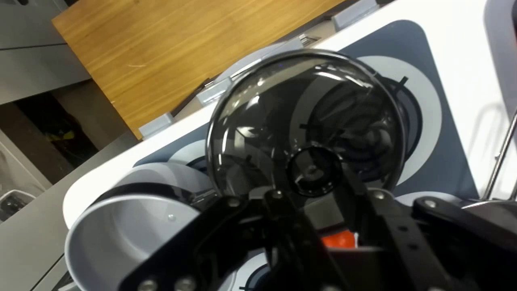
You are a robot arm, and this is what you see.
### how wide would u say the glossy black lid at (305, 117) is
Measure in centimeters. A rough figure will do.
11 cm

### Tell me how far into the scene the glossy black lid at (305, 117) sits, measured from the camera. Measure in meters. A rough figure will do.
0.16 m

